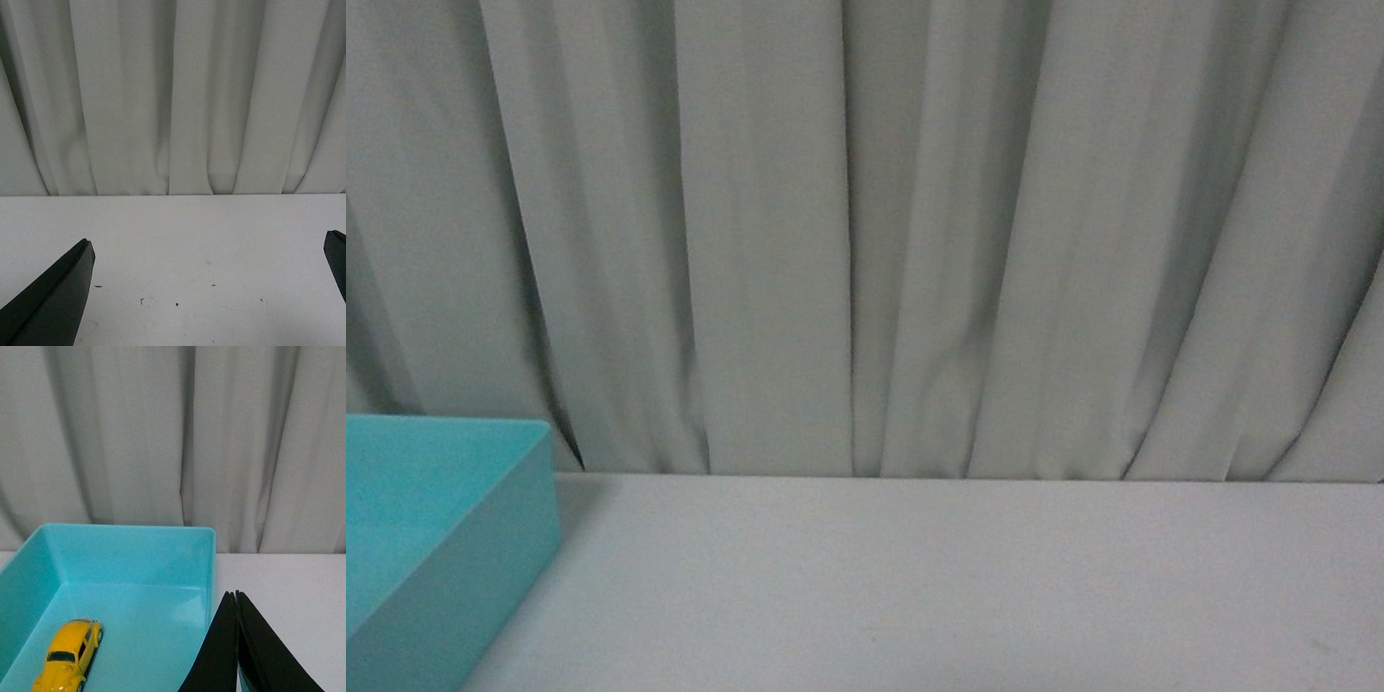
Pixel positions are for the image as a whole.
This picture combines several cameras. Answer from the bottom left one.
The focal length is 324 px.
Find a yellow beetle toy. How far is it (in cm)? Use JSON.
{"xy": [69, 663], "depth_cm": 32.9}
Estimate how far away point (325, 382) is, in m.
0.386
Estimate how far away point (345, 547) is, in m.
0.557
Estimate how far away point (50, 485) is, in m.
0.467
